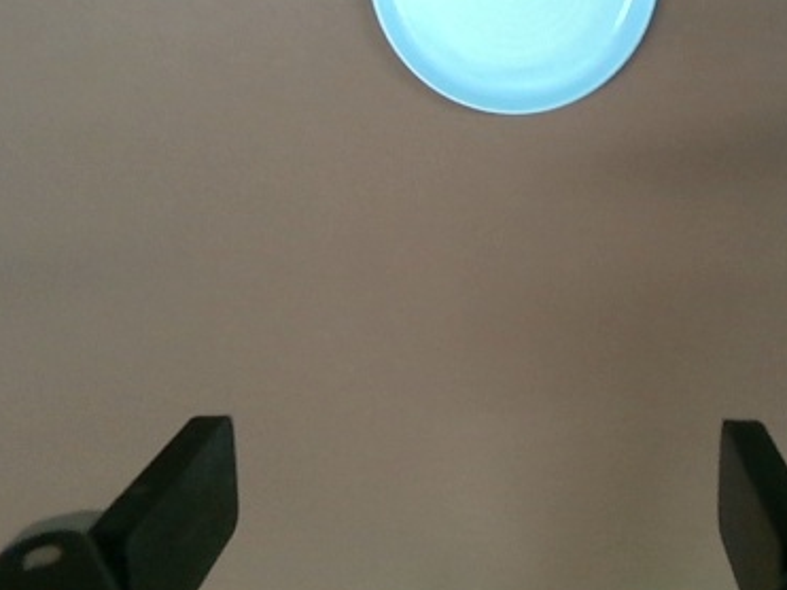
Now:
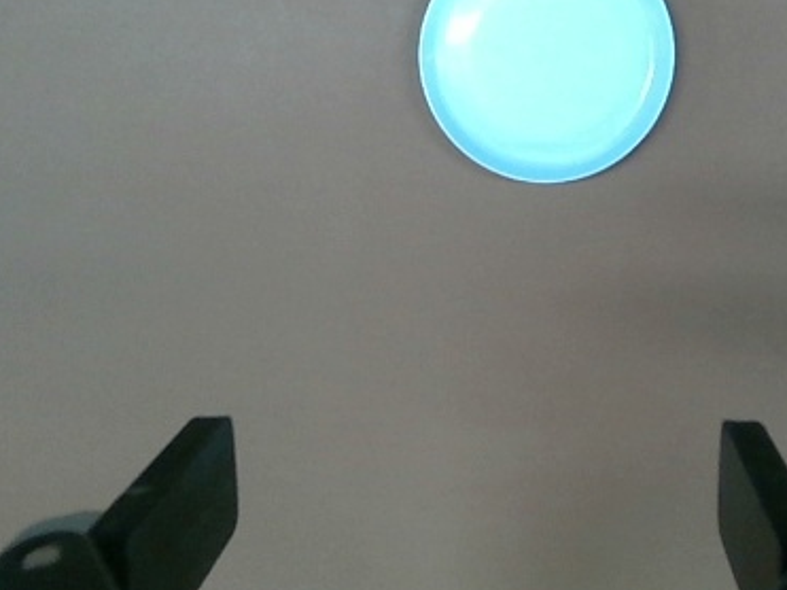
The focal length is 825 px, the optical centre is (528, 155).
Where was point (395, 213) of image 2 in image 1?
[379, 168]
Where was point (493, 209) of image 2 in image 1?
[484, 146]
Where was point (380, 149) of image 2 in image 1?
[350, 103]
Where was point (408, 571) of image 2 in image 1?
[461, 521]
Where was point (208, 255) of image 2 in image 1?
[190, 245]
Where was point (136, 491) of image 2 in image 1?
on the gripper
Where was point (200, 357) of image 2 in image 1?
[205, 349]
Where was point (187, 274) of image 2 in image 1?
[173, 268]
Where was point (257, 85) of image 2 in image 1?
[202, 55]
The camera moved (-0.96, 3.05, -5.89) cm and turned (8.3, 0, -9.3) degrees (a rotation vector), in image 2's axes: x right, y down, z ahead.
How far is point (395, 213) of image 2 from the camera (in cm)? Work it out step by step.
Match in image 1: (379, 168)
Lens distortion: small
Corrected for the turn = (379, 168) rotated by (-8.3, 0, 9.3) degrees = (367, 263)
Disparity in y = 263 - 213 = 50 px
Pixels from centre = 263 - 155 = 108 px
Depth = (focal length * move down - pixels from centre * move ahead) / disparity = (825 * 3.05 - 108 * (-5.89)) / 50 = (2516.25 - (-636.12)) / 50 = 3152.37 / 50 = 63.0 cm
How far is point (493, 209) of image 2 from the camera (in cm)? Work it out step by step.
Match in image 1: (484, 146)
Lens distortion: small
Corrected for the turn = (484, 146) rotated by (-8.3, 0, 9.3) degrees = (476, 259)
Disparity in y = 259 - 209 = 50 px
Pixels from centre = 259 - 155 = 104 px
Depth = (focal length * move down - pixels from centre * move ahead) / disparity = (825 * 3.05 - 104 * (-5.89)) / 50 = (2516.25 - (-612.56)) / 50 = 3128.81 / 50 = 62.6 cm
